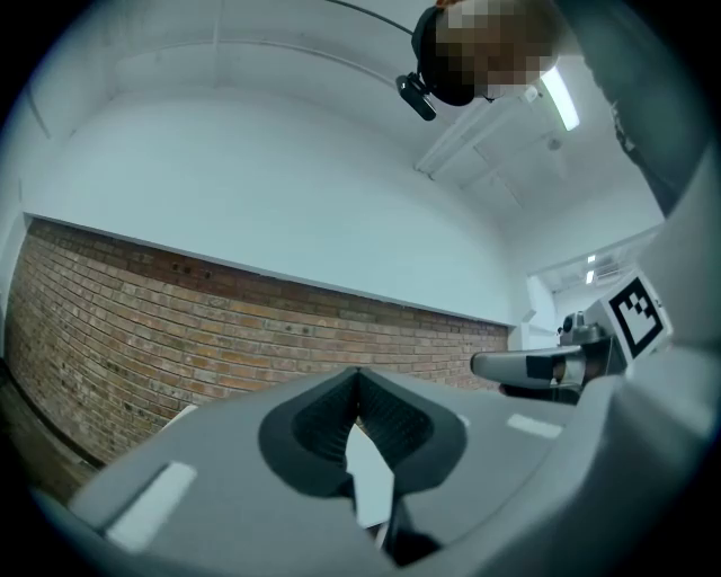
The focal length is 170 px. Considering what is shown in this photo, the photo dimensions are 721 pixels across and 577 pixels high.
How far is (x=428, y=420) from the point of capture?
0.051 metres

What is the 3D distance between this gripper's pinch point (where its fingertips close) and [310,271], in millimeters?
653

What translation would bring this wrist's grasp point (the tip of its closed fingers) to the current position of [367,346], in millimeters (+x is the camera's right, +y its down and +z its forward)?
(38, 264, 781)

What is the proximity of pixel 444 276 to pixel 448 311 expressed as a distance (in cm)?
24.6

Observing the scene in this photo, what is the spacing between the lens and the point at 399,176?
1178 millimetres

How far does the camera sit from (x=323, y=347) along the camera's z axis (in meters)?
0.788

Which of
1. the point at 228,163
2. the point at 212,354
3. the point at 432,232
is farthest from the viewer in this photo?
the point at 432,232

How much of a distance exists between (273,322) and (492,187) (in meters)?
2.784

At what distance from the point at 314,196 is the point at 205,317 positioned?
773 millimetres

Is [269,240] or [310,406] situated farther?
[269,240]

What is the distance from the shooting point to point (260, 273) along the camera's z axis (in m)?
0.659

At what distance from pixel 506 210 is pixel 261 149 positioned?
3107 millimetres

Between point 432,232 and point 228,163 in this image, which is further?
point 432,232

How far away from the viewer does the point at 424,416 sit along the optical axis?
0.054 metres

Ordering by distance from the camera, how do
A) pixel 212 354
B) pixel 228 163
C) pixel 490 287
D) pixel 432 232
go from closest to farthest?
pixel 212 354 < pixel 228 163 < pixel 432 232 < pixel 490 287

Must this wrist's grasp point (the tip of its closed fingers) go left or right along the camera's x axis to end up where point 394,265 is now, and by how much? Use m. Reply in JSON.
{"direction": "right", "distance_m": 0.189}

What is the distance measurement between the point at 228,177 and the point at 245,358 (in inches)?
33.72

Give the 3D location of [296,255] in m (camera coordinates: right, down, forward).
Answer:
(-0.269, -0.141, 0.700)

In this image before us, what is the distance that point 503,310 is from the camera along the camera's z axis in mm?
1516

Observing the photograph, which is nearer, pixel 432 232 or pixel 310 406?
pixel 310 406

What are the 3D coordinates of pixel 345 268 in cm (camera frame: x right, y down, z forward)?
(-6.6, -9.0, 78.9)

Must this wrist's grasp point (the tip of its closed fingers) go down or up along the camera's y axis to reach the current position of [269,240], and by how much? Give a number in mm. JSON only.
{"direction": "up", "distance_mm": 255}

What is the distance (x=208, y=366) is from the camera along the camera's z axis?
0.542m

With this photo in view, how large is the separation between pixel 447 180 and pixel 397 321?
5.629 feet

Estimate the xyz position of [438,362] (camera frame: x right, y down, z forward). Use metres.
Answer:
(0.571, 0.536, 1.103)

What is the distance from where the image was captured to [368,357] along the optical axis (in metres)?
0.878

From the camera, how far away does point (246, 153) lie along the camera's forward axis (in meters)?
0.676
